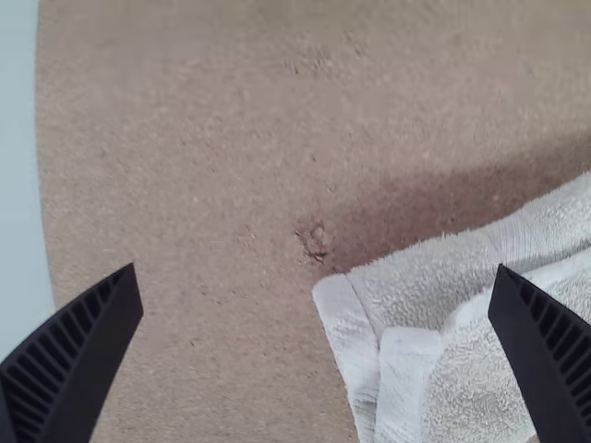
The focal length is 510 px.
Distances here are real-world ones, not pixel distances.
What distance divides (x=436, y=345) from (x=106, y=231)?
0.473ft

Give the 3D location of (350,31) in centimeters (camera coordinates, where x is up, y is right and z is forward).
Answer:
(8.2, 1.3, 19.5)

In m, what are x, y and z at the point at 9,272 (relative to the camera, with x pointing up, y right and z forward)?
(-0.020, -0.146, 0.197)

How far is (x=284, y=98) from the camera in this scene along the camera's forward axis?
0.196m

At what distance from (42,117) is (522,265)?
0.727 ft

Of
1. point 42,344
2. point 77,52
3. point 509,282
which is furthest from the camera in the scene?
point 77,52

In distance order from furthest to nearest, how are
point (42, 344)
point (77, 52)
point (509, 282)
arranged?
point (77, 52)
point (509, 282)
point (42, 344)

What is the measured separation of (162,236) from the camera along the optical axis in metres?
0.197

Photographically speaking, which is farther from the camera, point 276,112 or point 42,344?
point 276,112

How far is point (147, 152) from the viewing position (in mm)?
196

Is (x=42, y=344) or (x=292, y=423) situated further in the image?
(x=292, y=423)

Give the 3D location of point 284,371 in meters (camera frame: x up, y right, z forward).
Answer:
(-0.057, -0.014, 0.199)

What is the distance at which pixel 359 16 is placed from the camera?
0.195 m

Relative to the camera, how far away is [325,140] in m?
0.197

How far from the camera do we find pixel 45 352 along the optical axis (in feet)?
0.273

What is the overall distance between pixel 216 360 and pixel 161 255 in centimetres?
4.8

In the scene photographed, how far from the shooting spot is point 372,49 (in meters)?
0.195

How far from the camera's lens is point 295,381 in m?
0.200

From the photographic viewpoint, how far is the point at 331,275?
19.9 cm

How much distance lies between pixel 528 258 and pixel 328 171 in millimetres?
92

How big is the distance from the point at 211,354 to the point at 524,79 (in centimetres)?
17.7

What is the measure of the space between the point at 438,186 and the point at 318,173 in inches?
1.89

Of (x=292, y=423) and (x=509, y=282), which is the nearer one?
(x=509, y=282)
